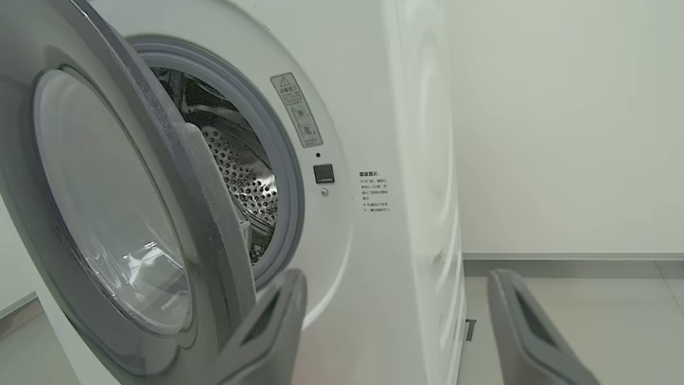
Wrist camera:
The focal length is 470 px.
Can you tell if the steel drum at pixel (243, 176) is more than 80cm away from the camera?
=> No.
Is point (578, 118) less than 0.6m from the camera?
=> No.
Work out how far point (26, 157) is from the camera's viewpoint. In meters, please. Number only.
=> 0.603
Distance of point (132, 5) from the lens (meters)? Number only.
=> 0.539
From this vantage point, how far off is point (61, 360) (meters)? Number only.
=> 1.154
